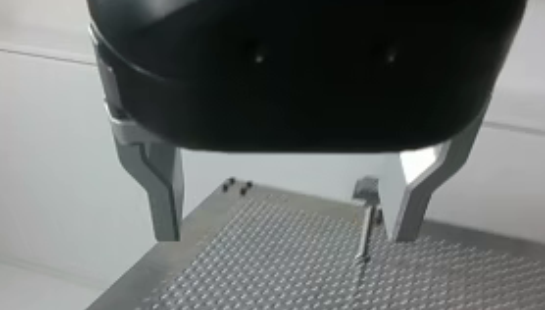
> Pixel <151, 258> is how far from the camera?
About 0.724 meters.
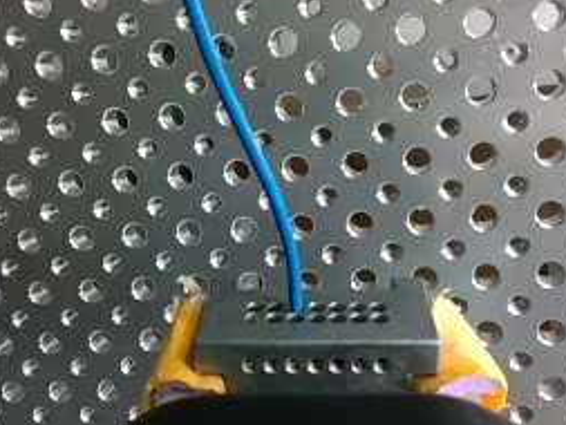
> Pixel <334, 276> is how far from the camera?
About 0.230 meters.
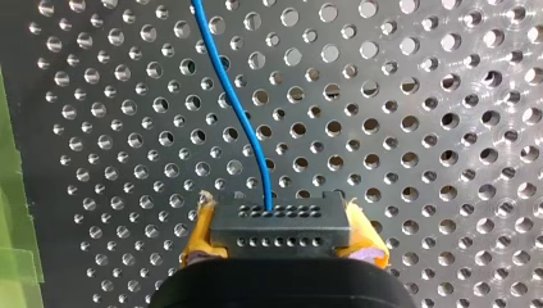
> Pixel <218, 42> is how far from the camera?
About 0.213 meters.
